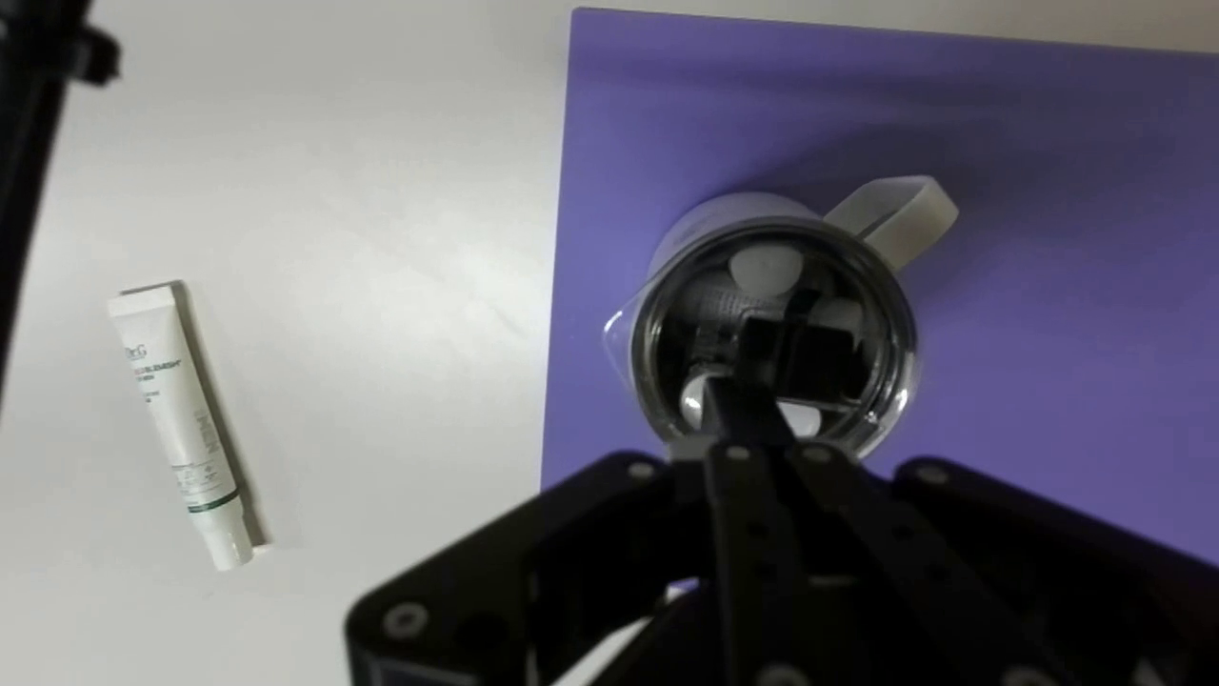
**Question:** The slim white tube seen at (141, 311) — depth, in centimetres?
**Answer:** 32.7 centimetres

